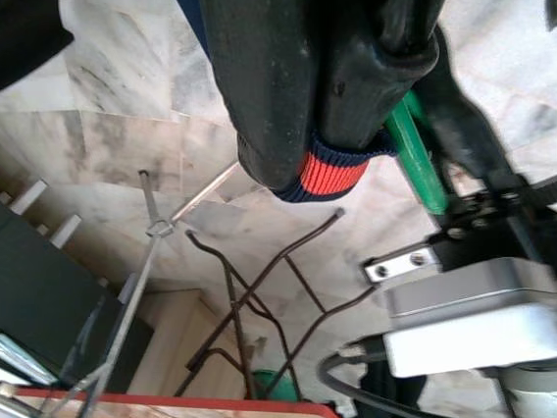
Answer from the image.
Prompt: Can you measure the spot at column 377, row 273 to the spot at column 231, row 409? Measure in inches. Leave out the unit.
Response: 28.7

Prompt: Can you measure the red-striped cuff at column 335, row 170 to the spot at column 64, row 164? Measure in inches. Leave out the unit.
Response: 59.8

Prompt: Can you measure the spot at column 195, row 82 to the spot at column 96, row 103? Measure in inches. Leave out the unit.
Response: 13.4

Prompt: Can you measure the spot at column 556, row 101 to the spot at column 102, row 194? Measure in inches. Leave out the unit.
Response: 55.8

